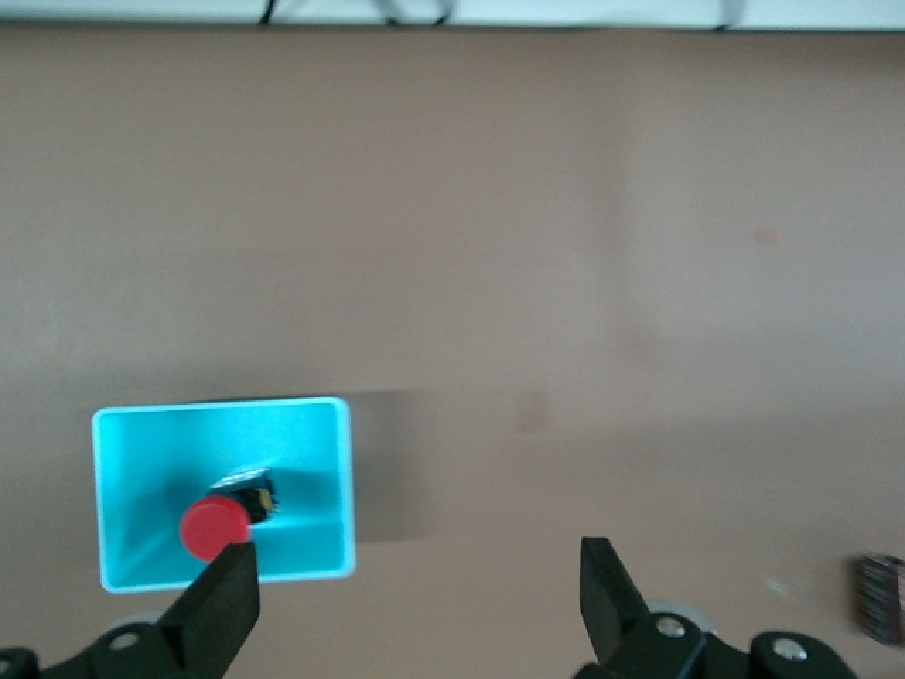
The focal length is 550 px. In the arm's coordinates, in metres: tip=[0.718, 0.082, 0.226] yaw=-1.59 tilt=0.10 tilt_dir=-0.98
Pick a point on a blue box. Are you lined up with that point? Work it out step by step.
Blue box: pixel (161, 456)
Where the gripper would land: (417, 421)
Offset right in the picture ≈ -0.180 m
Offset up in the picture ≈ -0.019 m
Picture right, in the arm's axes = (cos(yaw), sin(yaw)) = (cos(-1.59), sin(-1.59)) = (-0.019, -1.000)
Picture up, in the arm's axes = (-sin(yaw), cos(yaw)) = (1.000, -0.019)
Move = offset right × picture right + offset up × picture up = -0.180 × (-0.019, -1.000) + (-0.019) × (1.000, -0.019) = (-0.016, 0.180) m
Goal = tip + move = (0.718, 0.082) + (-0.016, 0.180) = (0.702, 0.262) m
Distance to move = √((-0.016)² + 0.180²) = 0.181 m
Lined up (within 0.02 m)? 0.181 ≥ 0.02, so no
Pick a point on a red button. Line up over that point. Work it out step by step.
Red button: pixel (215, 522)
Where the gripper would land: (417, 421)
Offset right in the picture ≈ -0.118 m
Offset up in the picture ≈ -0.042 m
Picture right, in the arm's axes = (cos(yaw), sin(yaw)) = (cos(-1.59), sin(-1.59)) = (-0.019, -1.000)
Picture up, in the arm's axes = (-sin(yaw), cos(yaw)) = (1.000, -0.019)
Move = offset right × picture right + offset up × picture up = -0.118 × (-0.019, -1.000) + (-0.042) × (1.000, -0.019) = (-0.040, 0.119) m
Goal = tip + move = (0.718, 0.082) + (-0.040, 0.119) = (0.678, 0.201) m
Distance to move = √((-0.040)² + 0.119²) = 0.126 m
Lined up to begin with (within 0.02 m)? 0.126 ≥ 0.02, so no
